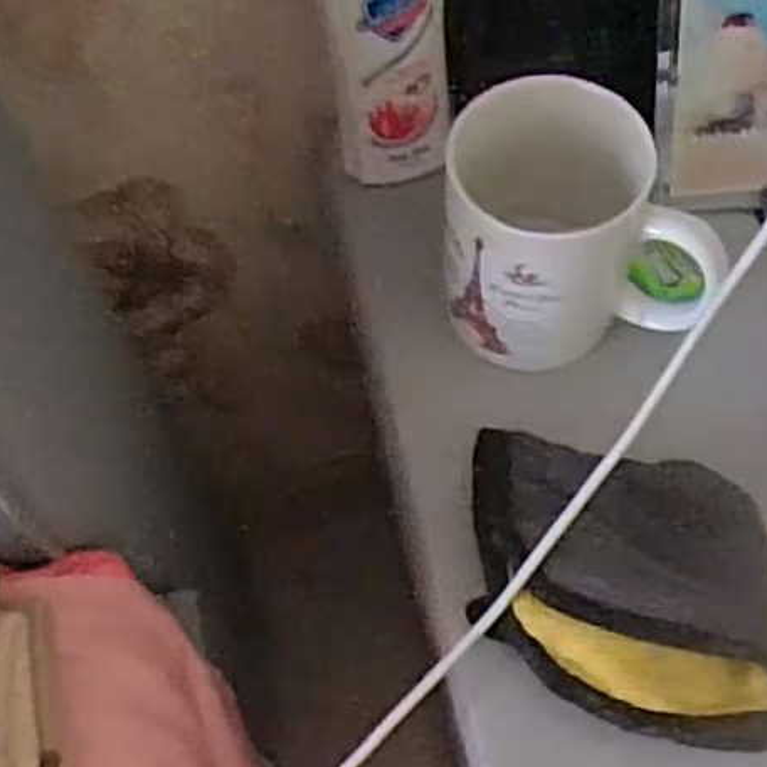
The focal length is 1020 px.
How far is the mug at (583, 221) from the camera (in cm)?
42.0
